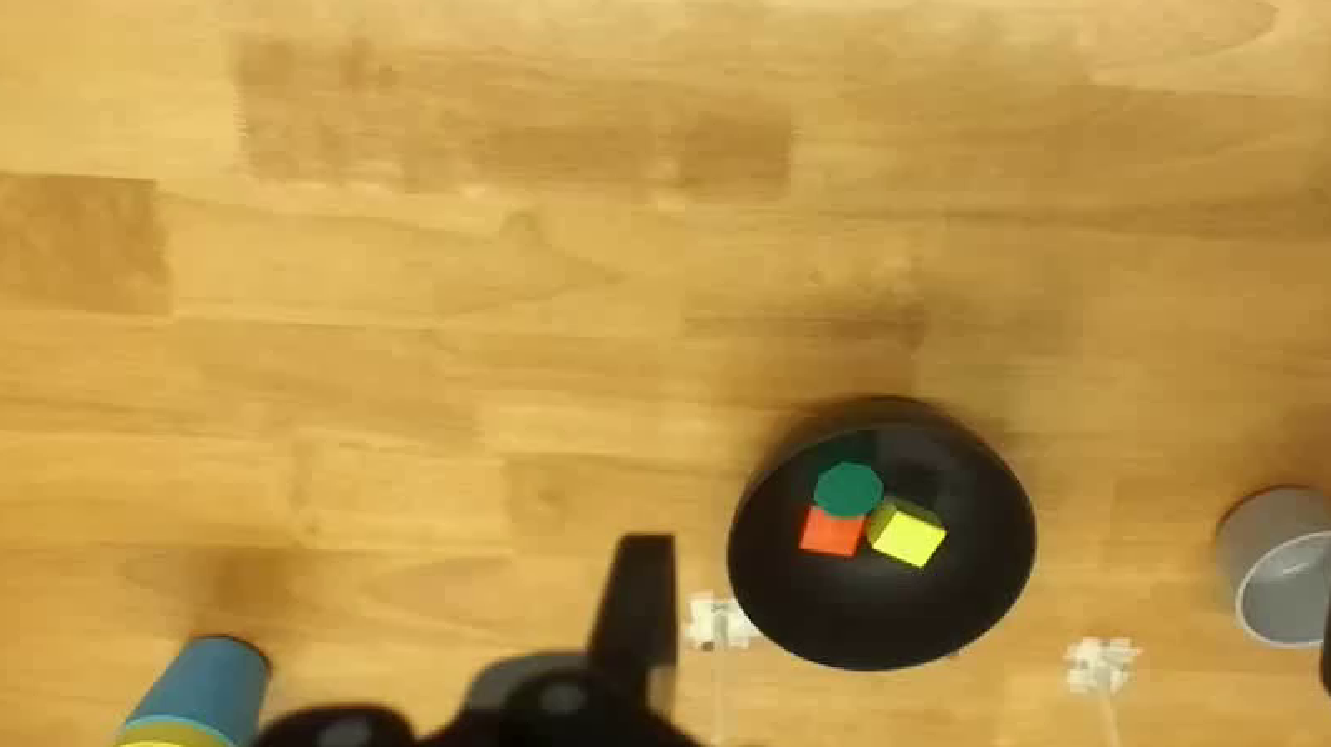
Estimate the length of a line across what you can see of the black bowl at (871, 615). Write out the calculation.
Physical size ≈ 16.9 cm
Edge pixels: (775, 457), (986, 630)
Size in the image = √((986 - 775)² + (630 - 457)²) = 273 px
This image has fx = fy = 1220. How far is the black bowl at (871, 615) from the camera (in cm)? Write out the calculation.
Distance from the camera = focal length · physical size / size in the image = 1220 · 16.9 / 273 = 75.5 cm
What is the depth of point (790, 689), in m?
0.81
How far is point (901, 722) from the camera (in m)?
0.82
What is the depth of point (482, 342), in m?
0.67
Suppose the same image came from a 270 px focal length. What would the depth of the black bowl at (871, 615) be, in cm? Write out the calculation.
Distance from the camera = focal length · physical size / size in the image = 270 · 16.9 / 273 = 16.7 cm
